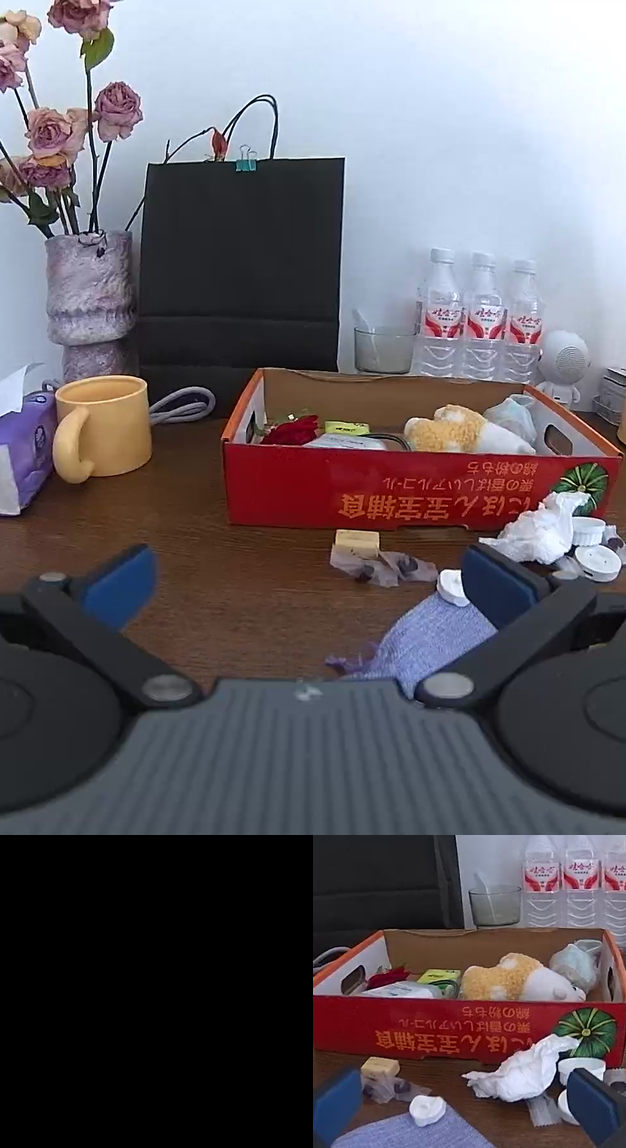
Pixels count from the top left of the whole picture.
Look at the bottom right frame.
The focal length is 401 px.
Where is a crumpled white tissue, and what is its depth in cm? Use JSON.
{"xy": [528, 1067], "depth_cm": 31.1}
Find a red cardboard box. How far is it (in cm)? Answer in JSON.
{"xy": [463, 1038], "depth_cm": 36.7}
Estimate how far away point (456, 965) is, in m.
0.585
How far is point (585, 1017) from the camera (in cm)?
33.1
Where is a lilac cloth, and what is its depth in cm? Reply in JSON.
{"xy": [421, 1145], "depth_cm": 28.0}
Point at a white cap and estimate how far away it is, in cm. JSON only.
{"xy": [427, 1110], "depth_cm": 30.4}
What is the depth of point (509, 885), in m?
0.674
